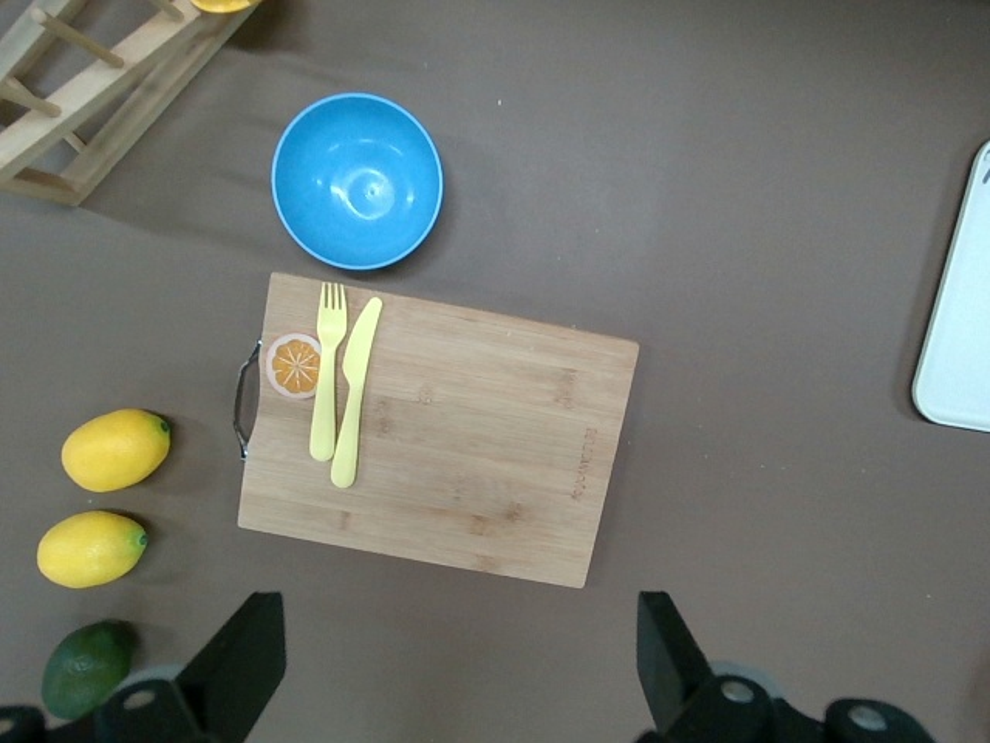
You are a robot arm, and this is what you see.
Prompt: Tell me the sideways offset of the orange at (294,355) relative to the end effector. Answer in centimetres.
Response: 17.0 left

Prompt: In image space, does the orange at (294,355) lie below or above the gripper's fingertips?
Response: above

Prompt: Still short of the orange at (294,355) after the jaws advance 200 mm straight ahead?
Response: yes

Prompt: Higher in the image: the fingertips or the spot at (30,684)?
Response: the fingertips

